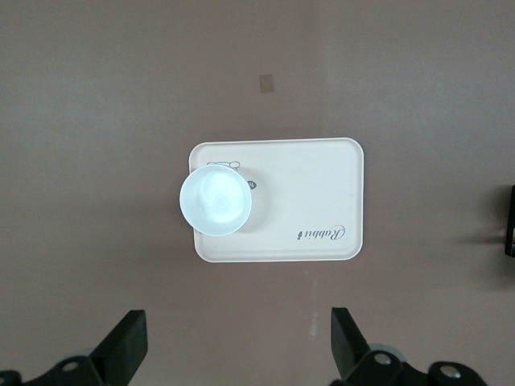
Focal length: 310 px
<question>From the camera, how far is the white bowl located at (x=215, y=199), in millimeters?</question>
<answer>551 millimeters.</answer>
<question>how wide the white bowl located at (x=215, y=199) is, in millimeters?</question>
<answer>118 millimeters.</answer>
